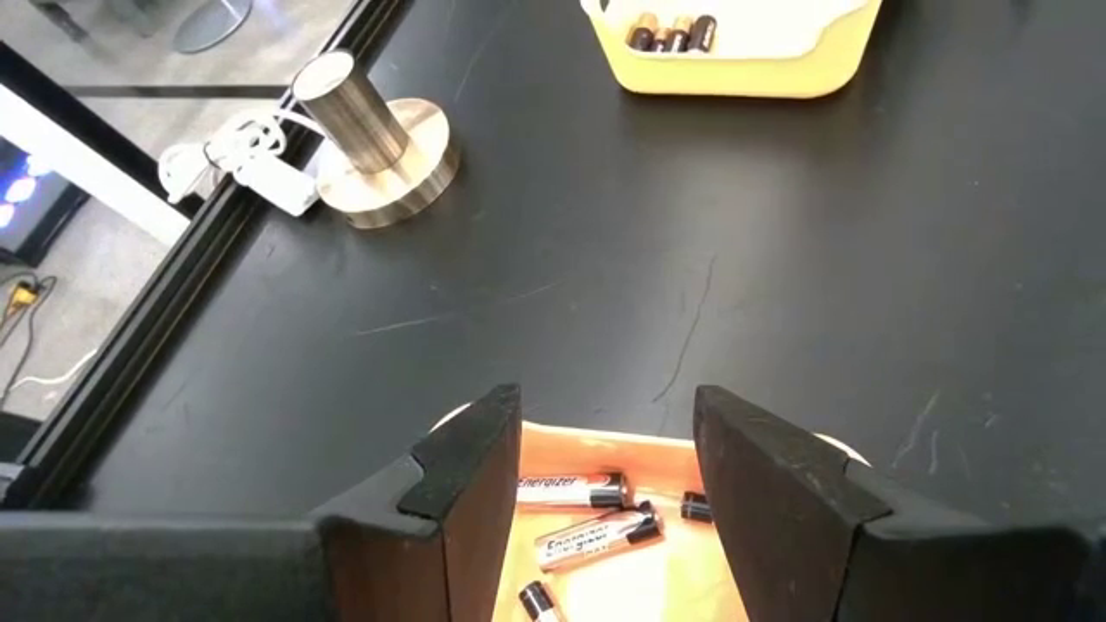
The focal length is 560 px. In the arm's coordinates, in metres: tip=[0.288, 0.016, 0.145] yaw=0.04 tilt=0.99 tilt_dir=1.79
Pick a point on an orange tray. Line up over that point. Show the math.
Orange tray: at (662, 581)
Spot straight below the gripper: (683, 567)
Error right in the image ≈ -0.008 m
Error up in the image ≈ -0.005 m
Image right, in the arm's axes = (cos(yaw), sin(yaw)) = (cos(0.04), sin(0.04)) = (0.999, 0.040)
Image up, in the arm's axes = (-sin(yaw), cos(yaw)) = (-0.040, 0.999)
Move = error right * image right + error up * image up = -0.008 * (0.999, 0.040) + (-0.005) * (-0.040, 0.999) = (-0.008, -0.005) m
Target = tip + move = (0.288, 0.016) + (-0.008, -0.005) = (0.280, 0.011) m
Length of the move = sqrt((-0.008)^2 + (-0.005)^2) = 0.009 m
Lined up already (within 0.02 m)? 0.009 < 0.02, so yes
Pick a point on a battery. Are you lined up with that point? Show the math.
Battery: at (624, 527)
Spot straight below the gripper: (683, 567)
Error right in the image ≈ -0.020 m
Error up in the image ≈ 0.014 m
Image right, in the arm's axes = (cos(yaw), sin(yaw)) = (cos(0.04), sin(0.04)) = (0.999, 0.040)
Image up, in the arm's axes = (-sin(yaw), cos(yaw)) = (-0.040, 0.999)
Move = error right * image right + error up * image up = -0.020 * (0.999, 0.040) + 0.014 * (-0.040, 0.999) = (-0.021, 0.013) m
Target = tip + move = (0.288, 0.016) + (-0.021, 0.013) = (0.267, 0.029) m
Length of the move = sqrt((-0.021)^2 + 0.013^2) = 0.025 m
Lined up (within 0.02 m)? 0.025 >= 0.02, so no
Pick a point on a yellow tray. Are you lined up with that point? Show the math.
Yellow tray: at (804, 76)
Spot straight below the gripper: (683, 567)
Error right in the image ≈ 0.111 m
Error up in the image ≈ 0.270 m
Image right, in the arm's axes = (cos(yaw), sin(yaw)) = (cos(0.04), sin(0.04)) = (0.999, 0.040)
Image up, in the arm's axes = (-sin(yaw), cos(yaw)) = (-0.040, 0.999)
Move = error right * image right + error up * image up = 0.111 * (0.999, 0.040) + 0.270 * (-0.040, 0.999) = (0.100, 0.274) m
Target = tip + move = (0.288, 0.016) + (0.100, 0.274) = (0.388, 0.290) m
Length of the move = sqrt(0.100^2 + 0.274^2) = 0.292 m
Lined up (within 0.02 m)? 0.292 >= 0.02, so no
